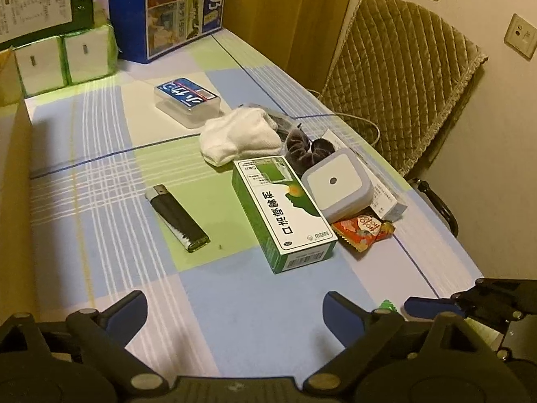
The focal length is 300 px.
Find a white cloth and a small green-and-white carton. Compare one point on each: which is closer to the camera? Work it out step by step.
White cloth: pixel (242, 134), depth ≈ 30.4 cm
Small green-and-white carton: pixel (292, 231), depth ≈ 24.8 cm
Compare the depths: 24.8 < 30.4
Closer to the camera: small green-and-white carton
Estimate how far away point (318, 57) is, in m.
0.915
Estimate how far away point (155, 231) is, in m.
0.271
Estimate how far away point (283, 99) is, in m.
0.448
